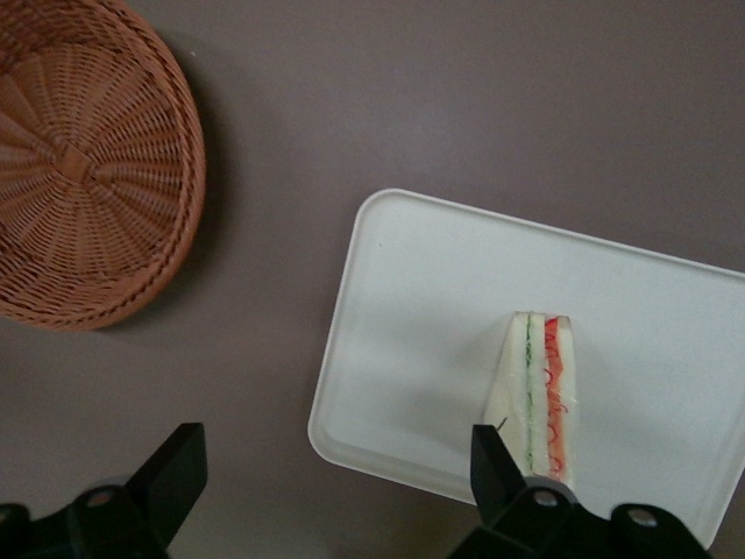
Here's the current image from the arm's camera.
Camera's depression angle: 79 deg
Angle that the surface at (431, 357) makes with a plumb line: 90 deg
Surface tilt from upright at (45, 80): 88 deg
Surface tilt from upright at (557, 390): 44 deg
